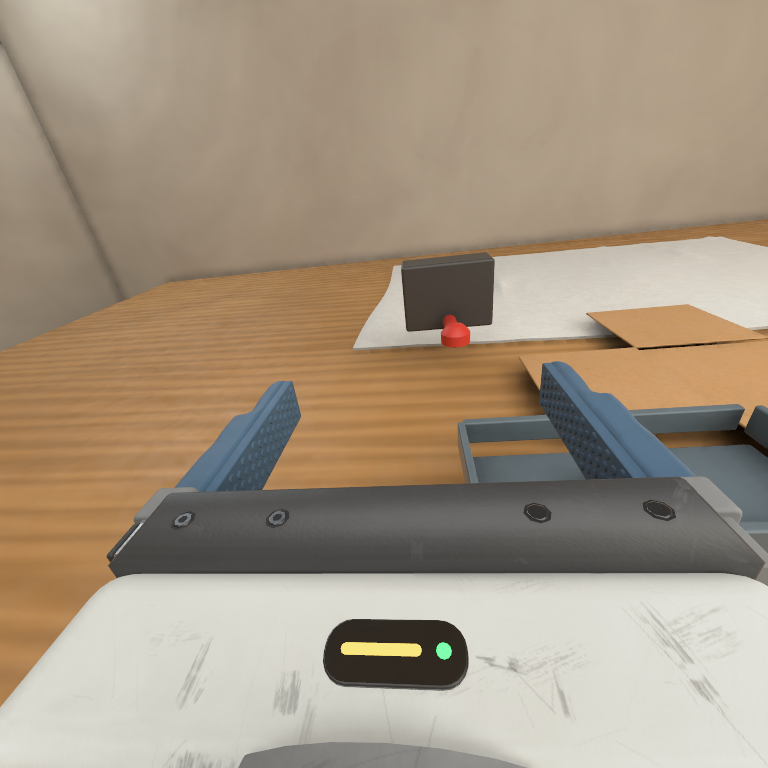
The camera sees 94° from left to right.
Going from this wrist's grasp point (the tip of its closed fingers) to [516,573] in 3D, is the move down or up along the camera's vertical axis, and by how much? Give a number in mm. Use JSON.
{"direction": "down", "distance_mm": 28}

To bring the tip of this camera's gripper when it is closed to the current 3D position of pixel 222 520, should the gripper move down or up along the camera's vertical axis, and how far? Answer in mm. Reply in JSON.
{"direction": "down", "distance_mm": 25}

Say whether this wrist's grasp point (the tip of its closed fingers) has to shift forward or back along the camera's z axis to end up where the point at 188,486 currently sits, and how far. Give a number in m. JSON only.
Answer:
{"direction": "back", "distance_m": 0.059}

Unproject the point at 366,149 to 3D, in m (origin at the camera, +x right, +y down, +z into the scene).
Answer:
(-0.060, -0.803, 1.221)

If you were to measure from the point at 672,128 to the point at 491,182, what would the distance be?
0.572 m

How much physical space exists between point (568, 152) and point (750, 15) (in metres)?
0.534

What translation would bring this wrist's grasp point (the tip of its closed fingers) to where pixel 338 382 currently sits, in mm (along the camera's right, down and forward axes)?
(-82, -6, 374)

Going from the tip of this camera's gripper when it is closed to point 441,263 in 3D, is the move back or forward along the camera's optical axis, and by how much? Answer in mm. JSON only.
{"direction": "forward", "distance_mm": 297}

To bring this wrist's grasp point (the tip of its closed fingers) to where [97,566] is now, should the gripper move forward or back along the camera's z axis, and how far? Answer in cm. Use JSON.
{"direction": "forward", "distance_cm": 13.5}

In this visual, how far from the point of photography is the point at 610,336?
1.858 ft

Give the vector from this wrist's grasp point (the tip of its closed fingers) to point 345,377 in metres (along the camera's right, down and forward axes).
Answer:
(-0.073, -0.013, 0.386)

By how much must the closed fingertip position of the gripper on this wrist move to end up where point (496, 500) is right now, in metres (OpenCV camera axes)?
(0.008, 0.020, -0.093)

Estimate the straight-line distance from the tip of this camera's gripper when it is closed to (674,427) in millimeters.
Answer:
263

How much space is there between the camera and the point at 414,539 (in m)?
0.064

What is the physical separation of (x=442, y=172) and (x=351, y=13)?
0.505m

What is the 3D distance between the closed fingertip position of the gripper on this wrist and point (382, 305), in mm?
703

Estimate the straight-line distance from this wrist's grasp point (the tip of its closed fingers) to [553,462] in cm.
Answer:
18.2

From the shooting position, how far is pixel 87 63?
1.151 metres

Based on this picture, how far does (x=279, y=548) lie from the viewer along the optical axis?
0.215 feet

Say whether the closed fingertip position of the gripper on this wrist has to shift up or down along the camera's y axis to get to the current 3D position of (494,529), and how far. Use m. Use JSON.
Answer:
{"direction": "down", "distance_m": 0.023}
